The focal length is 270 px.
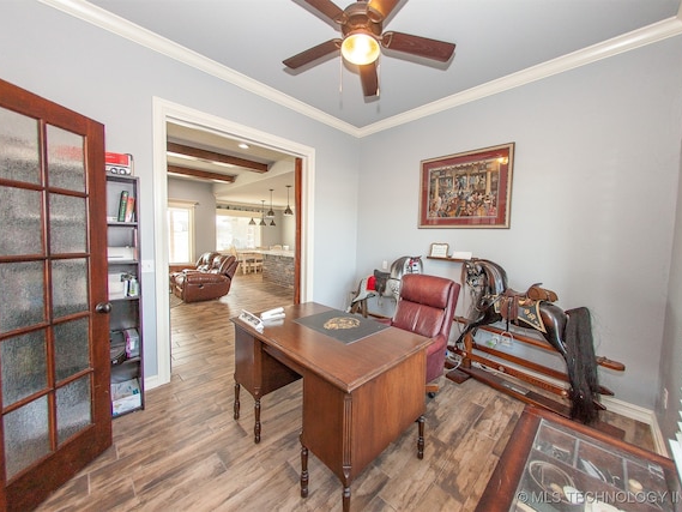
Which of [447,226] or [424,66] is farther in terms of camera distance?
[447,226]

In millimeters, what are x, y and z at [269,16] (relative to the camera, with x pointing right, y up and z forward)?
(-505, 1711, 1940)

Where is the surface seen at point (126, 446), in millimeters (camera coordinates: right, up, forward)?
(-1360, -1215, 1777)

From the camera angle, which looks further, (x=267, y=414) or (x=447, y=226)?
(x=447, y=226)

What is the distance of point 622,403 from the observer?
6.58 ft

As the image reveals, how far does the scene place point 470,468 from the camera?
5.11 ft

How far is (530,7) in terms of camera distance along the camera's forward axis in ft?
5.60

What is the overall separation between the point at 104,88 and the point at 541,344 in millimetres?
3916

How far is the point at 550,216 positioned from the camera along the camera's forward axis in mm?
2286

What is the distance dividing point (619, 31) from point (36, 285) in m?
3.96

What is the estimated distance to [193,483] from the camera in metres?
1.51

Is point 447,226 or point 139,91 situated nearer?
point 139,91

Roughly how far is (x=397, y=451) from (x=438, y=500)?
1.15ft

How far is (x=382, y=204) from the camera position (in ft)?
12.1

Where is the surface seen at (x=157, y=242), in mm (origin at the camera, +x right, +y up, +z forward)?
(-1558, 114, 2369)

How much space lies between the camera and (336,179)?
3.74m

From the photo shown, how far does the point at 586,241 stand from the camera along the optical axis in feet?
6.92

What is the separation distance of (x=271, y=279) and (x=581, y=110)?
7151mm

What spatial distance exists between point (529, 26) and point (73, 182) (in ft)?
10.3

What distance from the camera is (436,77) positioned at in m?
2.53

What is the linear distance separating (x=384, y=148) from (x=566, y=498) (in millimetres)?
3616

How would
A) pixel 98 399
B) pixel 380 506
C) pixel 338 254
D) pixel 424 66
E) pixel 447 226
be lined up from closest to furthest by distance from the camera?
pixel 380 506, pixel 98 399, pixel 424 66, pixel 447 226, pixel 338 254

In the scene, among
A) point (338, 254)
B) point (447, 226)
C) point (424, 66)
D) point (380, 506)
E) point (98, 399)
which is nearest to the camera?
point (380, 506)
